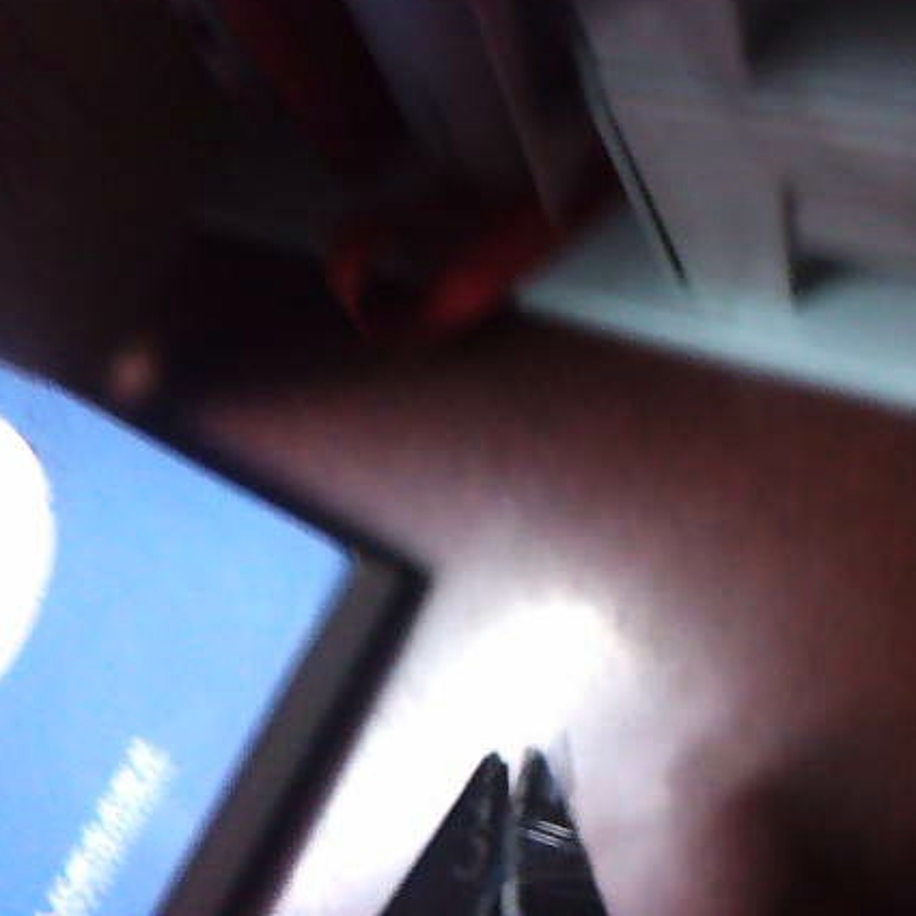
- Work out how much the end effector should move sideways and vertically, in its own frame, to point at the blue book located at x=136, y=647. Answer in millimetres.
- 66 mm to the left, 36 mm down
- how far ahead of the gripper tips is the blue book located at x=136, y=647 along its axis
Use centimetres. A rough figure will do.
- 5 cm
